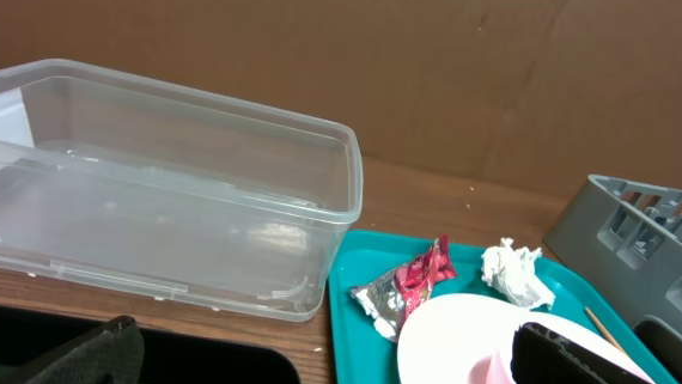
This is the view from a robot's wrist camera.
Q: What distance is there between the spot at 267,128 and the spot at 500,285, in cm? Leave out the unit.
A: 28.0
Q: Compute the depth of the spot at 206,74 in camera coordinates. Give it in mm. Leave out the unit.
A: 559
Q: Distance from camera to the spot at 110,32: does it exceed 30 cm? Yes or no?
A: Yes
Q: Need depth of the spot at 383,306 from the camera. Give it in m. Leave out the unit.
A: 0.321
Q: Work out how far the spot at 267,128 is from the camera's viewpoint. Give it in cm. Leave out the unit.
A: 41.3
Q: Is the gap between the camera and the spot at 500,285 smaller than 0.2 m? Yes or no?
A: No
